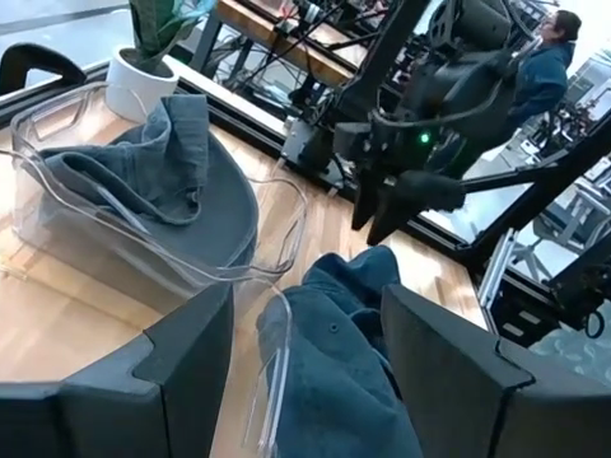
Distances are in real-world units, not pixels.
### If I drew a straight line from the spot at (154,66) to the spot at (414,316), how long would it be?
approximately 24.7 inches

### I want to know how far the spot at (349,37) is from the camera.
approximately 78.9 inches

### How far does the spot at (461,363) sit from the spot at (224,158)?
approximately 16.4 inches

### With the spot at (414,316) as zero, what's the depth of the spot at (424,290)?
approximately 23.8 inches

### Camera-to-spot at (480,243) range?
approximately 32.5 inches

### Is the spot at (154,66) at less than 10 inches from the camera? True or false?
false

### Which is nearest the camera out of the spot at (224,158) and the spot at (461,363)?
the spot at (461,363)

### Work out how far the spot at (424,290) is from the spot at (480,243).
approximately 8.2 inches

